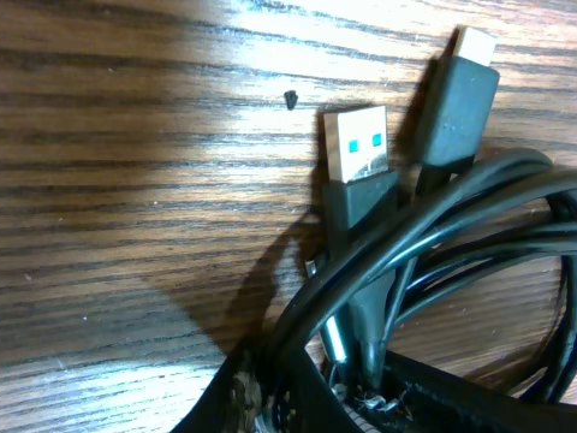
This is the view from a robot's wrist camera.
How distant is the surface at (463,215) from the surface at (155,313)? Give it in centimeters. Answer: 6.7
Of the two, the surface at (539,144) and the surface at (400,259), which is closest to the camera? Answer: surface at (400,259)
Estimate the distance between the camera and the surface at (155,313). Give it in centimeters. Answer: 8.1
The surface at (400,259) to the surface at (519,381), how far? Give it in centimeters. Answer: 11.9
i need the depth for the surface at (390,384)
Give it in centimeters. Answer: 9.4
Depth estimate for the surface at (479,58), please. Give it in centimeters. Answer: 7.8
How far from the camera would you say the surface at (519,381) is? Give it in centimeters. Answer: 15.5
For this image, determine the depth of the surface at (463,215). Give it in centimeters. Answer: 8.1
